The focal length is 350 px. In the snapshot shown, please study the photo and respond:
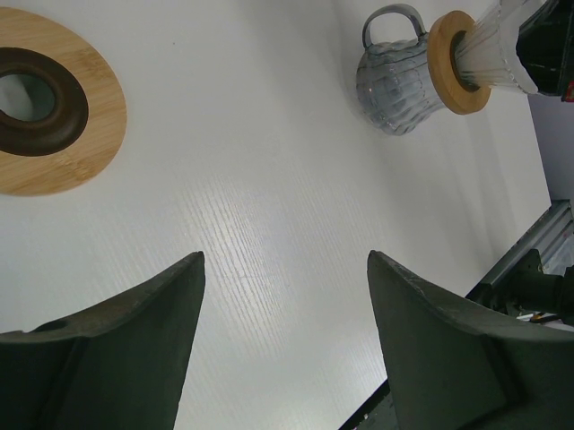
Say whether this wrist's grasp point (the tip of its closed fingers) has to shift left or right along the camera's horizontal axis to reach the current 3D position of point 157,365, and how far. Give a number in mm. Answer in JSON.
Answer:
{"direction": "left", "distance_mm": 35}

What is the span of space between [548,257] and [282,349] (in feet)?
2.037

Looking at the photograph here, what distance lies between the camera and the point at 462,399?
0.233ft

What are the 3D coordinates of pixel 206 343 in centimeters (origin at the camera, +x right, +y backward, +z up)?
(-7.0, -29.3, -10.5)

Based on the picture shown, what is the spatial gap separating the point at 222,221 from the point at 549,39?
0.303 m

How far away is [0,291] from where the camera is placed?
219 millimetres

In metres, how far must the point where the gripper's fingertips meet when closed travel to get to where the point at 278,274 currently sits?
0.189

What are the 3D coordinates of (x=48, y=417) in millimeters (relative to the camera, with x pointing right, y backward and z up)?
(-41, -59, -34)

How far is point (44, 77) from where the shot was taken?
22.3 centimetres

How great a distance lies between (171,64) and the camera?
0.287 metres

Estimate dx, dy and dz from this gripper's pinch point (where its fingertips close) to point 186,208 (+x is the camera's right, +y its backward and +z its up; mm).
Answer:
(-83, -139, 26)

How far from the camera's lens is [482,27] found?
30.0 cm

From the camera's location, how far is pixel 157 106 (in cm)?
27.9

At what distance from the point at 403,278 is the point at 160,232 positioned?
21.5 cm

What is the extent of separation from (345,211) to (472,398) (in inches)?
12.73

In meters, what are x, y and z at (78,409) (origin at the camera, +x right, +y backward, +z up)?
(-0.040, -0.065, -0.036)

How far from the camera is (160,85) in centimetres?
28.1

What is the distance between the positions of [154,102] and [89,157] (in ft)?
0.226

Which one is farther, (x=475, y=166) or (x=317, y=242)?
(x=475, y=166)

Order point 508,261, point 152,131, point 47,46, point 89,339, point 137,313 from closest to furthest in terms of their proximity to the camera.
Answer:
point 89,339 → point 137,313 → point 47,46 → point 152,131 → point 508,261

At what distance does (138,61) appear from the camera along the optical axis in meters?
0.272

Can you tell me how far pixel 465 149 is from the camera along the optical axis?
20.82 inches

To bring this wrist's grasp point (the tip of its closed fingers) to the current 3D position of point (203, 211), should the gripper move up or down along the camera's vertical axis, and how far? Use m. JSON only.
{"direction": "up", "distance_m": 0.023}

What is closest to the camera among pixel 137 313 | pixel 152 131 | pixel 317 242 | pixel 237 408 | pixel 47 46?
pixel 137 313

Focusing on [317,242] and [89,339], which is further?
[317,242]

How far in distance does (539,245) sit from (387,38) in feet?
1.649

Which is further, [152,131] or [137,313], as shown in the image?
[152,131]
